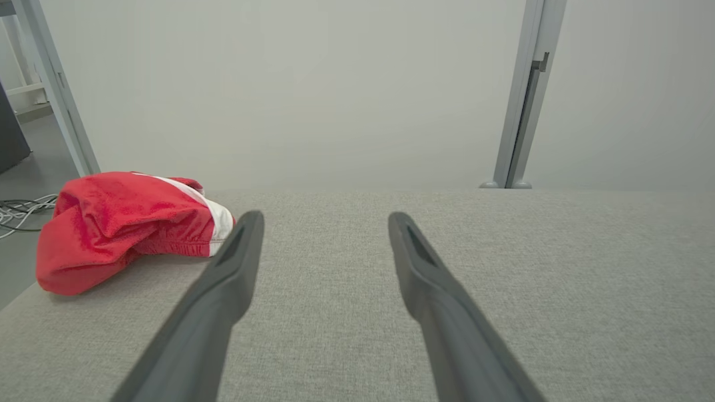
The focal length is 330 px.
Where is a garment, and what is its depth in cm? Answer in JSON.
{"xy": [130, 213], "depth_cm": 27.1}
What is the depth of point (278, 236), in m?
0.34
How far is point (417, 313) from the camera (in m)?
0.08
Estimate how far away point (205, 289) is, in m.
0.07
